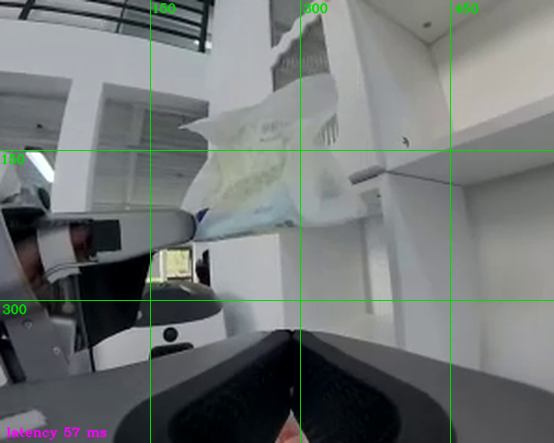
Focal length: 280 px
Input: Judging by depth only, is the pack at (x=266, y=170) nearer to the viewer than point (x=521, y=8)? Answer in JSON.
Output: {"estimate": true}
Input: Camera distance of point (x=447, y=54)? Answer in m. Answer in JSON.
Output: {"estimate_m": 0.451}
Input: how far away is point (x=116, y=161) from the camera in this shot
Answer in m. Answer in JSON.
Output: {"estimate_m": 3.169}
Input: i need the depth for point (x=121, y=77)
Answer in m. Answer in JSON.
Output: {"estimate_m": 1.707}
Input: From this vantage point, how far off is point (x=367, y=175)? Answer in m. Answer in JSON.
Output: {"estimate_m": 0.344}
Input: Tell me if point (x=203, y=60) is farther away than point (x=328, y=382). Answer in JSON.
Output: {"estimate": true}
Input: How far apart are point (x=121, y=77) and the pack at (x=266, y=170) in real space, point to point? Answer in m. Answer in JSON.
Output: {"estimate_m": 2.123}
